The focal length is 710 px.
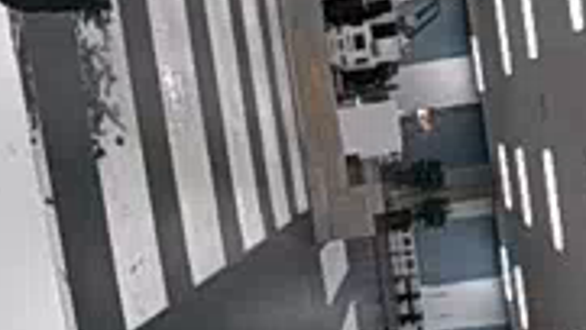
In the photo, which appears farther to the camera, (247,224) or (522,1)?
(522,1)

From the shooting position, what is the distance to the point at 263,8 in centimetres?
582.6

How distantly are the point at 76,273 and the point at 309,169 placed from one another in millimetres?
4597

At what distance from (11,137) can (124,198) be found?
2.080 m

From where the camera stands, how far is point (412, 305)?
1463.9cm

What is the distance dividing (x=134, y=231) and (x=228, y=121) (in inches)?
64.68

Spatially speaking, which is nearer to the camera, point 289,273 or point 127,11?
point 127,11

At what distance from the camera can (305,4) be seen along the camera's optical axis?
755.5 cm

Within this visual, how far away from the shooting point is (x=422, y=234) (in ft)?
48.342

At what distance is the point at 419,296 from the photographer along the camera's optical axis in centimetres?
1470.0

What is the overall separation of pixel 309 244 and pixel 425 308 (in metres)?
9.092

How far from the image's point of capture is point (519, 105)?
9924mm

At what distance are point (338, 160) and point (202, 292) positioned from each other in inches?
184.70

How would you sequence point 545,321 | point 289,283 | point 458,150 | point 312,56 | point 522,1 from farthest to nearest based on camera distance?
point 458,150
point 545,321
point 522,1
point 312,56
point 289,283

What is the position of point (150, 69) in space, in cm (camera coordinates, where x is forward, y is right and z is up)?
(310.7, -60.2, 40.8)

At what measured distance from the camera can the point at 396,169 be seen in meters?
14.760

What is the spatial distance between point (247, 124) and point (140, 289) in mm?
2127

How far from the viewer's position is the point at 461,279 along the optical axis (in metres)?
14.479

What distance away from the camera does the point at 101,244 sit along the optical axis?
95.83 inches

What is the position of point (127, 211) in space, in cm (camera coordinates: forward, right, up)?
(266.6, -60.2, -17.6)

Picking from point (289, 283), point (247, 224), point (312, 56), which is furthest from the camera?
point (312, 56)

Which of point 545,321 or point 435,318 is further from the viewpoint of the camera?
point 435,318

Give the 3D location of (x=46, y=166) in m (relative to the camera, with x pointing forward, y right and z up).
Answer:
(2.170, -0.725, -0.007)
